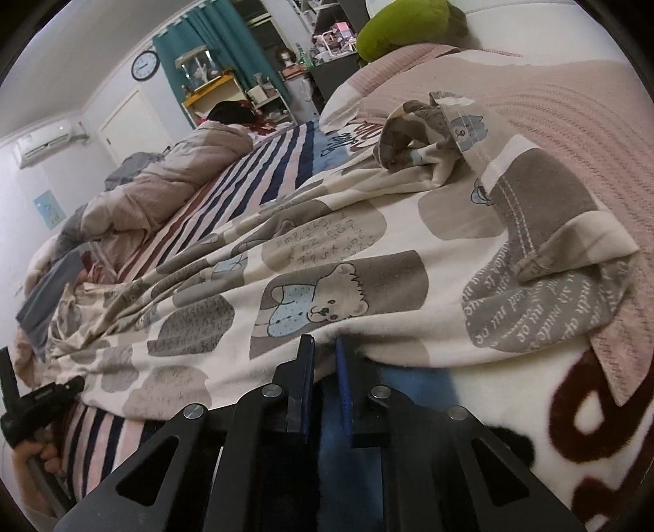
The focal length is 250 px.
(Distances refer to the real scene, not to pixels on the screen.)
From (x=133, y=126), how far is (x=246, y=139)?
8.756 feet

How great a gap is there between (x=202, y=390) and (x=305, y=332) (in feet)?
0.28

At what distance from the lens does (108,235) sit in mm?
621

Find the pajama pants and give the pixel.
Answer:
(327, 262)

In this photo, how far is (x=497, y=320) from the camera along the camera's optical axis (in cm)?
9.6

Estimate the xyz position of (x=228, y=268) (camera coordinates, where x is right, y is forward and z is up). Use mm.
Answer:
(-90, 231, 10)

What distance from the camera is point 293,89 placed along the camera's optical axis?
87.48 inches

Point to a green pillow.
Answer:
(404, 29)

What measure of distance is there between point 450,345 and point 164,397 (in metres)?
0.20

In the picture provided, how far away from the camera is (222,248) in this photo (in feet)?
0.86

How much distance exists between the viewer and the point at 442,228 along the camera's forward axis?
16.2 cm

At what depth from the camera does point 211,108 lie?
6.951 feet

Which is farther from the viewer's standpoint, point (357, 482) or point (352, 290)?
point (352, 290)

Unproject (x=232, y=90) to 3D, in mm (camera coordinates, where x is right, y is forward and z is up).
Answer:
(-950, 2023, 2010)

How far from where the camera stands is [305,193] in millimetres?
279

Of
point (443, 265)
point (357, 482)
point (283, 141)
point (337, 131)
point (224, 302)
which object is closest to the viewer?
point (357, 482)

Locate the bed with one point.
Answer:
(572, 135)

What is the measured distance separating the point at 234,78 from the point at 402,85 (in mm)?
2528

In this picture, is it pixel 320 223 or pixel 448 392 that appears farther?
pixel 320 223

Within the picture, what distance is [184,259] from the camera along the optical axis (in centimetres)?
28.6
